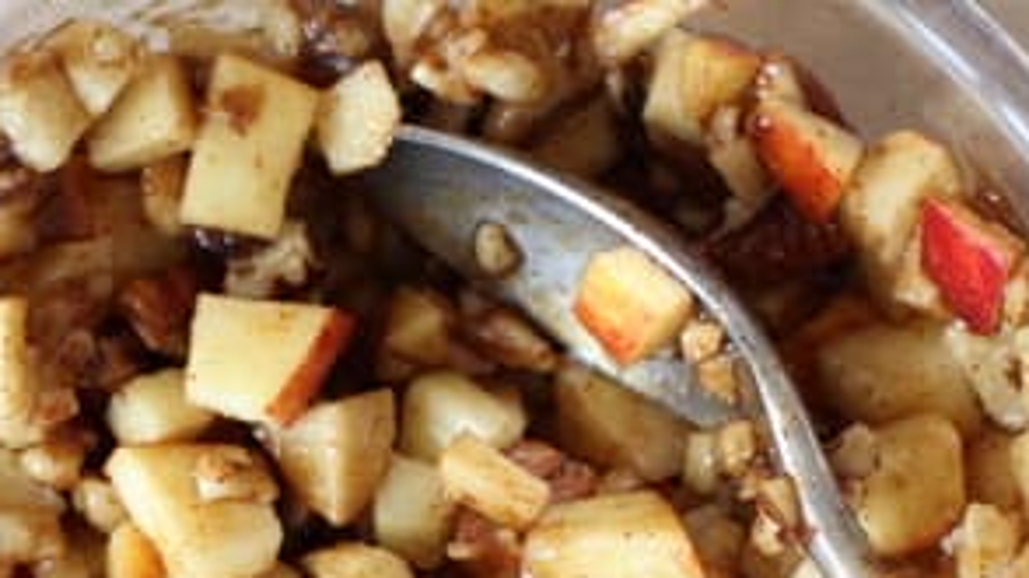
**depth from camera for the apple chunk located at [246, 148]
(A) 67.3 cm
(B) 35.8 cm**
(B) 35.8 cm

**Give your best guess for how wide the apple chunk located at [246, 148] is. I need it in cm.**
1.0 cm.

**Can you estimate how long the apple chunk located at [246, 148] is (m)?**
0.016 m.

